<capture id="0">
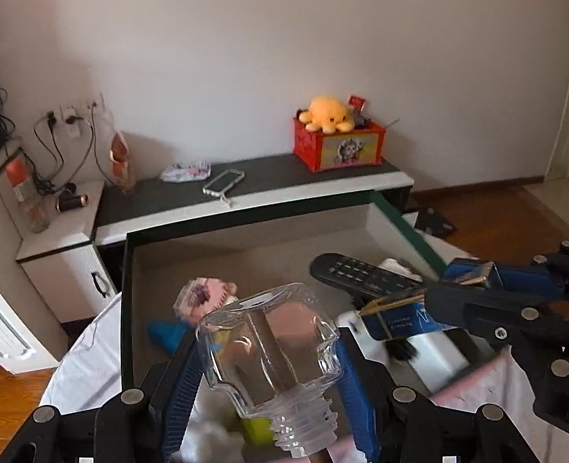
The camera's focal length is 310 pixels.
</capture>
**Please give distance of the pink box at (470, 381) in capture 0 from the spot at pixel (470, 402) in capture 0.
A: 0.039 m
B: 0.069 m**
A

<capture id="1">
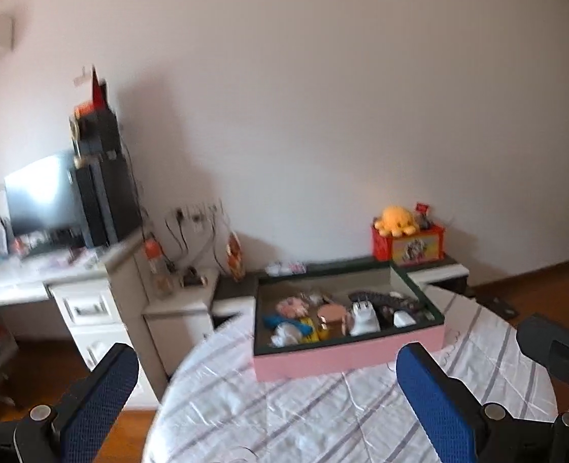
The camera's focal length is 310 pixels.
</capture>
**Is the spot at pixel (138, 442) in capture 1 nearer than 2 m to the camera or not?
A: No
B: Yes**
B

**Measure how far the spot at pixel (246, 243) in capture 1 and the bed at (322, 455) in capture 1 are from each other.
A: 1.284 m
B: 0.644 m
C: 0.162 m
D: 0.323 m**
A

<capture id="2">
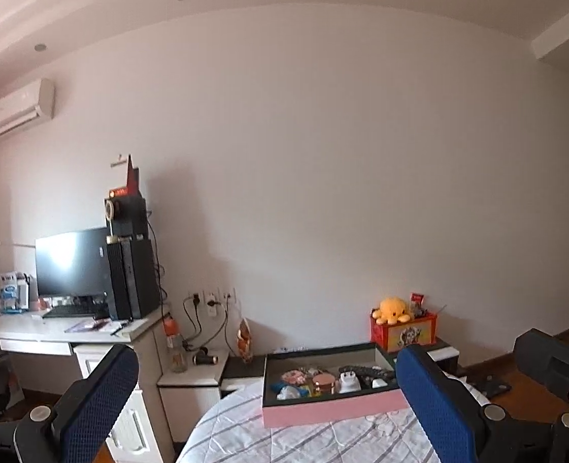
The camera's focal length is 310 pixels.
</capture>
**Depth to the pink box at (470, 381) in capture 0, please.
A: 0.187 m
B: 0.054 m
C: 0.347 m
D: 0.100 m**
A

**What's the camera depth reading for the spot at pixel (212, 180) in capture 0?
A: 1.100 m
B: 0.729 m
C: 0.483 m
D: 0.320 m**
A

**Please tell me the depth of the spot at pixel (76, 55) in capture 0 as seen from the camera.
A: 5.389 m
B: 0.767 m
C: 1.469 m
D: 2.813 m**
B

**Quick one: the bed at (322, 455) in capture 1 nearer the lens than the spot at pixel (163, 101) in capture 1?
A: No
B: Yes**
B

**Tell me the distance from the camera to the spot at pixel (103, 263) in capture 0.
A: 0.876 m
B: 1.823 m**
A

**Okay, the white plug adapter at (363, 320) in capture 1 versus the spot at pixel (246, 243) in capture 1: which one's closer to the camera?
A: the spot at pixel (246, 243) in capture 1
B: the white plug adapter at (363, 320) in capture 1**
B

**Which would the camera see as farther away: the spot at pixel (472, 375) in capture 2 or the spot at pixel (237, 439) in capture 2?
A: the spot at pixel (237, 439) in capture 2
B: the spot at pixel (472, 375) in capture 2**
B

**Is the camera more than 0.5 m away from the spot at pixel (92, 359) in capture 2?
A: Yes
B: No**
A

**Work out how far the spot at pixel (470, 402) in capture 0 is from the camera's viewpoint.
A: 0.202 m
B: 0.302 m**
A

